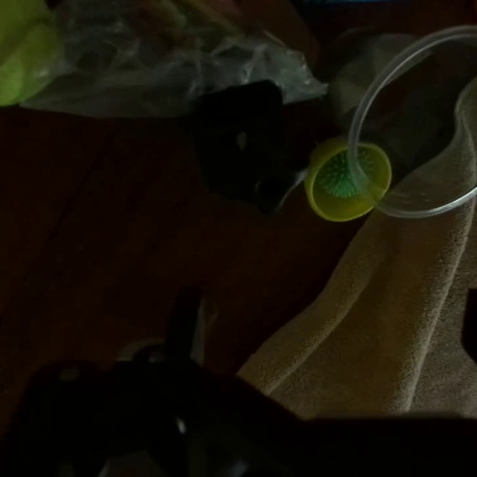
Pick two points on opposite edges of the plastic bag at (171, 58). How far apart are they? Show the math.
True size: about 12.0 cm
Edge pixels: (58, 58), (303, 58)
Size in the image = 303 - 58 = 245 px
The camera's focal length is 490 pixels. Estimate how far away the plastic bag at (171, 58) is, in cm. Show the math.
Distance from the camera = focal length * true size / size in the image = 490 * 12.0 / 245 = 24.0 cm
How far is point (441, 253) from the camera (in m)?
0.39
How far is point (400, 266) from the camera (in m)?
0.41
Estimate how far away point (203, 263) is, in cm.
38.0
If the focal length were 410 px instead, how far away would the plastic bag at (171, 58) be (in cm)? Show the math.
Distance from the camera = focal length * true size / size in the image = 410 * 12.0 / 245 = 20.1 cm
